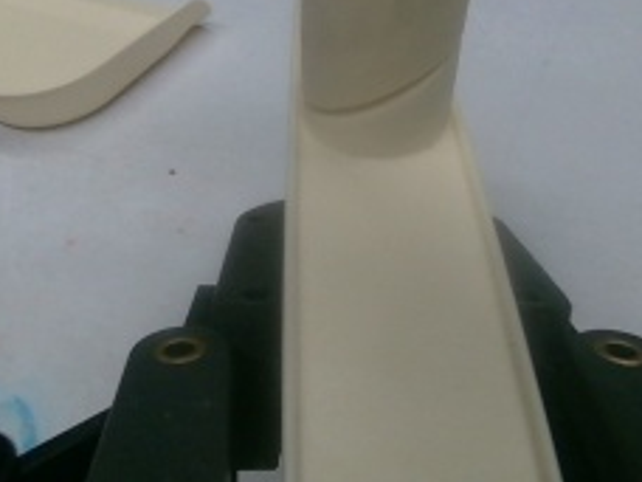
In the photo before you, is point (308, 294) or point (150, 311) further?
point (150, 311)

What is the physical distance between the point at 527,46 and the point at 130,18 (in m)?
0.19

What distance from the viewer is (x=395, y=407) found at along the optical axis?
71mm

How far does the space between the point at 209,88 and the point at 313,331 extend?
0.20m

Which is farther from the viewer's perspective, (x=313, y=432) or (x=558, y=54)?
(x=558, y=54)

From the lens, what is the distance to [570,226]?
0.20m

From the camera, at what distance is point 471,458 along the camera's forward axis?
0.219ft

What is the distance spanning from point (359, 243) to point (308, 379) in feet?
0.07

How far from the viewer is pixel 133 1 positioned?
0.30 metres

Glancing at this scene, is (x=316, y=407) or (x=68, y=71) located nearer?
(x=316, y=407)

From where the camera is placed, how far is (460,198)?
92mm

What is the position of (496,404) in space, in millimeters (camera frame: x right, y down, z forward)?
(20, 19, 71)

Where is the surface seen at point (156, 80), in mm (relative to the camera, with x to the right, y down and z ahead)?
(-71, -70, 263)

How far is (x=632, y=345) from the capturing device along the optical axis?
0.241 ft

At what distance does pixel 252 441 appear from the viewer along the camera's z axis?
75 millimetres

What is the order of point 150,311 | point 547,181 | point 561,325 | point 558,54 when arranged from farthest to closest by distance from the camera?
point 558,54
point 547,181
point 150,311
point 561,325

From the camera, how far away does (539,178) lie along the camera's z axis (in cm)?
21.3

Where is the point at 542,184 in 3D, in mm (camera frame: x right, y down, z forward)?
(76, -19, 212)

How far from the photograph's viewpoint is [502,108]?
0.787 ft

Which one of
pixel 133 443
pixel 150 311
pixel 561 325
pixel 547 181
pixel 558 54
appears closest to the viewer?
pixel 133 443

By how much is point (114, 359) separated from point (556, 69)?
8.11 inches

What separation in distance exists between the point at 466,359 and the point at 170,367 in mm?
35
